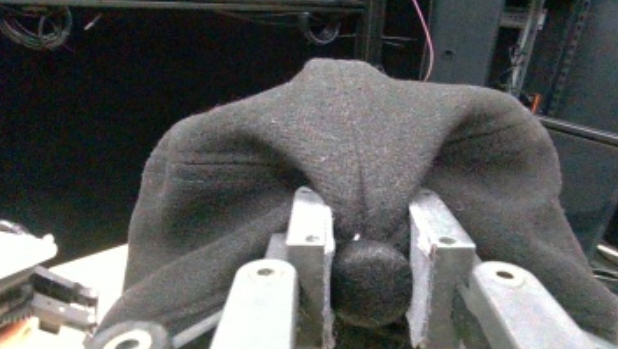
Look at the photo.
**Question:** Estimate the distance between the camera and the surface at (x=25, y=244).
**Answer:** roughly 29.3 centimetres

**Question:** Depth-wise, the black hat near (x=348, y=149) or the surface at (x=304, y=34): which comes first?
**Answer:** the black hat near (x=348, y=149)

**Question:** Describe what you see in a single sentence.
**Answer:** A dark grey woolly fabric item that looks like a cap fills most of the view, with two metal gripper fingers on either side of its round knob and dark equipment and cables behind it.

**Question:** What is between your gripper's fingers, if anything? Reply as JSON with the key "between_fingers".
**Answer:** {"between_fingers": "a round, fabric-covered knob on a dark fabric item"}

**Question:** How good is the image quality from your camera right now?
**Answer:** The image is grainy and a little soft, with a very dark background.

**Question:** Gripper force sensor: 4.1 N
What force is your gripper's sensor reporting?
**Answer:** My gripper force sensor reads 4.1 N.

